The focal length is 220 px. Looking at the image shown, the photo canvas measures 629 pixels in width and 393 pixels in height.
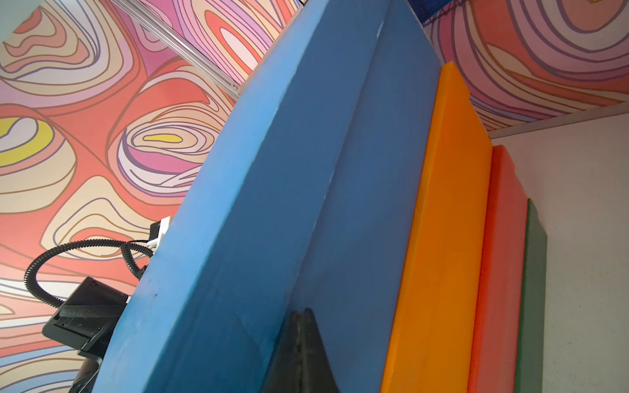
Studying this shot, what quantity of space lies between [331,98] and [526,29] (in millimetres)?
460

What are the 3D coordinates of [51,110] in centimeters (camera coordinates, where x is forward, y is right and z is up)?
(53.3, -61.6, 19.4)

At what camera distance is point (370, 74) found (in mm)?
133

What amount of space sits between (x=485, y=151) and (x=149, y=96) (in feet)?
2.653

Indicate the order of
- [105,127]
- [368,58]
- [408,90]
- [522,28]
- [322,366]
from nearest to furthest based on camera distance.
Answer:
[322,366]
[368,58]
[408,90]
[522,28]
[105,127]

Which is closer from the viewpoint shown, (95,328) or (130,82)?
(95,328)

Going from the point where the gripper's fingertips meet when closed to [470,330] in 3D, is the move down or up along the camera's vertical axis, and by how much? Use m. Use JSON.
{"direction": "down", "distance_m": 0.061}

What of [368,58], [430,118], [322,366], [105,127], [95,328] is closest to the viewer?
[322,366]

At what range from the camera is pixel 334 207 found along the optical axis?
111 millimetres

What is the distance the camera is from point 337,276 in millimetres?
111

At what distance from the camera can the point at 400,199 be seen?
0.148 meters

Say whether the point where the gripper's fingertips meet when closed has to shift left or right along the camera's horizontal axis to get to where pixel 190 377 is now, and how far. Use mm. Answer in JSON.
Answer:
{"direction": "left", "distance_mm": 37}

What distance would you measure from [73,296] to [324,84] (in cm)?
39.1

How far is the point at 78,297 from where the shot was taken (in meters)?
0.283

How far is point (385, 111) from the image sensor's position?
14.2cm

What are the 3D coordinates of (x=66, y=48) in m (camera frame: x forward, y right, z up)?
(0.548, -0.598, 0.345)

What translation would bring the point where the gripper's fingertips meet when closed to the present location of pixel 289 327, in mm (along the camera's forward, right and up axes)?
(-14, -7, 6)

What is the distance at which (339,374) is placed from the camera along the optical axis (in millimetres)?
108

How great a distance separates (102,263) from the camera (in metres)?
0.583

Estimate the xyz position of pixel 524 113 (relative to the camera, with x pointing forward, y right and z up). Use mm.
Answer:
(457, 455, 160)

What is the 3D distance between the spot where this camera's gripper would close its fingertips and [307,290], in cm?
1.2

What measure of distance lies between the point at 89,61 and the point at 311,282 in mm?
826

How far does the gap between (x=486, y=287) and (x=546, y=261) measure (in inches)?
10.05

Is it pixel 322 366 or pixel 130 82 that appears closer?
pixel 322 366

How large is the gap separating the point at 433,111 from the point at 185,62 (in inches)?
31.30

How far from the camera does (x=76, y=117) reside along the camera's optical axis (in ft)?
1.830
